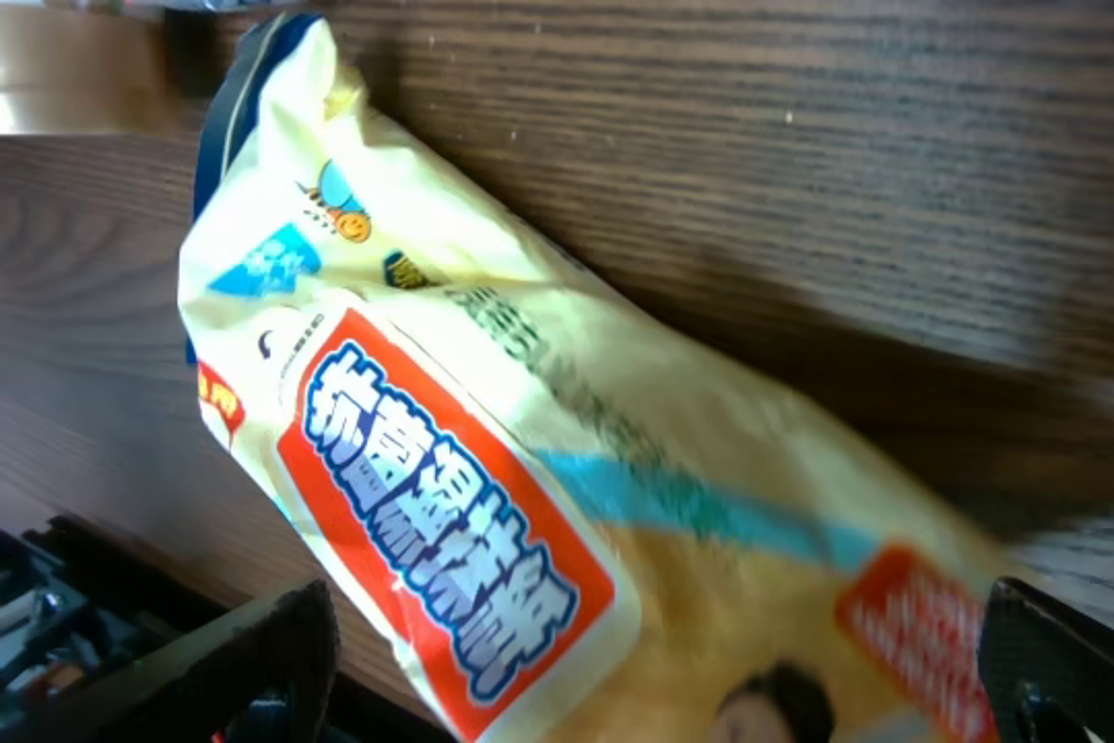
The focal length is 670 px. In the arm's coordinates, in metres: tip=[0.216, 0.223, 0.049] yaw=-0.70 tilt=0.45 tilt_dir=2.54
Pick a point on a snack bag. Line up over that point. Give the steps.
Snack bag: at (644, 564)
Going straight down, the gripper lands at: (689, 555)
Gap right in the image ≈ -0.007 m
Gap up in the image ≈ -0.002 m
Image right, in the arm's axes = (cos(yaw), sin(yaw)) = (cos(-0.70), sin(-0.70)) = (0.765, -0.644)
Image up, in the arm's axes = (-sin(yaw), cos(yaw)) = (0.644, 0.765)
Move = gap right · image right + gap up · image up = -0.007 · (0.765, -0.644) + (-0.002) · (0.644, 0.765) = (-0.007, 0.003) m
New position = tip + move = (0.216, 0.223) + (-0.007, 0.003) = (0.209, 0.226) m
Length of the move = √((-0.007)² + 0.003²) = 0.008 m
Lined up already (within 0.02 m)? 0.008 < 0.02, so yes
